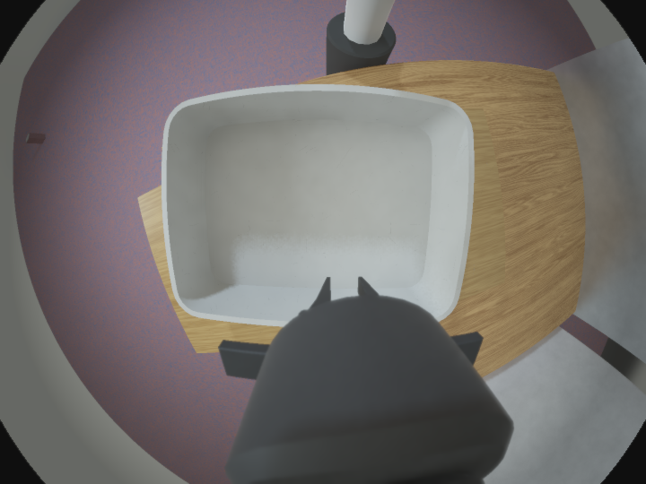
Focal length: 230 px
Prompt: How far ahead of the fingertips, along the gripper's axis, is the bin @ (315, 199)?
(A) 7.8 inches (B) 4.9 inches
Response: (B) 4.9 inches

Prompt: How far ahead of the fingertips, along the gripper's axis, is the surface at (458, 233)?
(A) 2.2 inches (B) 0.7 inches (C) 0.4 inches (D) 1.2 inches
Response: (A) 2.2 inches

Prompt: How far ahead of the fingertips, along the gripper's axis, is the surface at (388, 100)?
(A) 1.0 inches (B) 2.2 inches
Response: (B) 2.2 inches

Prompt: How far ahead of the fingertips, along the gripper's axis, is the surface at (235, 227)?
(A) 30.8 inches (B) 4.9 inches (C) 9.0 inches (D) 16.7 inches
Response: (B) 4.9 inches

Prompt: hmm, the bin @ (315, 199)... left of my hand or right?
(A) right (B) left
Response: (B) left

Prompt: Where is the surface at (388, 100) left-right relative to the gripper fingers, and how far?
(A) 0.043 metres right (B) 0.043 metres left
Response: (A) 0.043 metres right

